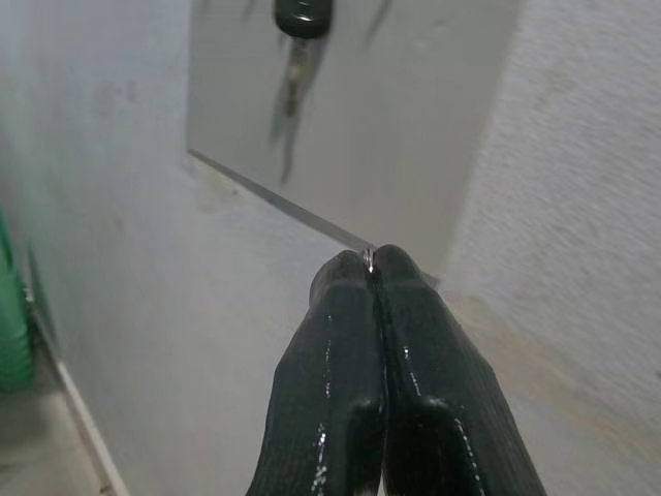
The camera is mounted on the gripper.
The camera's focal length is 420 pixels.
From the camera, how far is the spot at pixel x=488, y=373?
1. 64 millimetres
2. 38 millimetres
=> 1.
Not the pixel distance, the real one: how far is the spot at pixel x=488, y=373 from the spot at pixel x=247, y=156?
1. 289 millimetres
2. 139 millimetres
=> 1.
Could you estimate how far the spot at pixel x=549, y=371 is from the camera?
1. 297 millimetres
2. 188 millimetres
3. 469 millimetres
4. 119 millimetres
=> 2.
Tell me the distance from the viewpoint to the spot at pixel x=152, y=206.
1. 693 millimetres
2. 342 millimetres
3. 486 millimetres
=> 3.
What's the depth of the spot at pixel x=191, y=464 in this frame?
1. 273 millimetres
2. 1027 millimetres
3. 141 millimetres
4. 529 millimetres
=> 4.
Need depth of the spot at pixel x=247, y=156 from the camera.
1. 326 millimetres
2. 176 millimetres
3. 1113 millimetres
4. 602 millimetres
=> 1.
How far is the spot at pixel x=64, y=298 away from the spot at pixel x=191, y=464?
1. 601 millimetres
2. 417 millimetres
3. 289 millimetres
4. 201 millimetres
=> 1.
